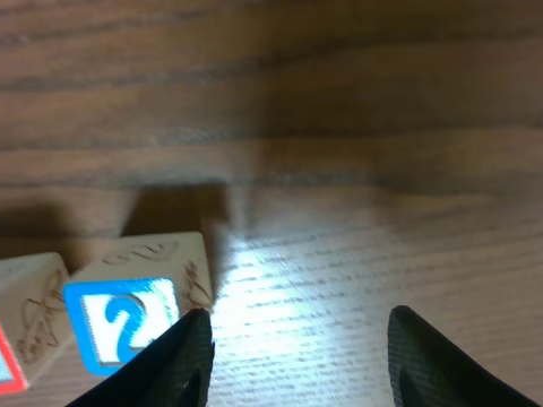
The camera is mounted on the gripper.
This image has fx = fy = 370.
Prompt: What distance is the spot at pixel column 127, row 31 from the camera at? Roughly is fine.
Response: 11 centimeters.

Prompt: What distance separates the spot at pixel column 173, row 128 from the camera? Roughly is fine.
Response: 11 centimeters.

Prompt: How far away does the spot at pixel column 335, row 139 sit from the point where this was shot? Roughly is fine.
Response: 11 centimeters.

